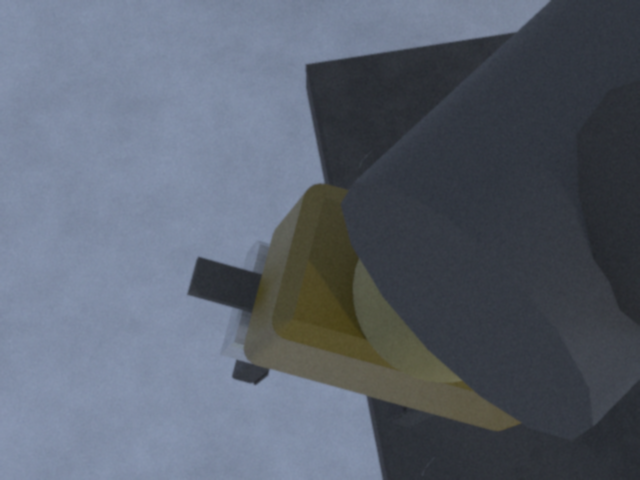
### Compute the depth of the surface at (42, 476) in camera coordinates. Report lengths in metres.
1.93

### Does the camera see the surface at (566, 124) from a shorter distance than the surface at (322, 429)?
Yes.

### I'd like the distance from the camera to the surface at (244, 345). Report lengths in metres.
0.58

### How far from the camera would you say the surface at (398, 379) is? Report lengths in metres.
0.55

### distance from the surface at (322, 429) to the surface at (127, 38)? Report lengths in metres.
0.44

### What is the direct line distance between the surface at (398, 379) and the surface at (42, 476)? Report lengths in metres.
1.42

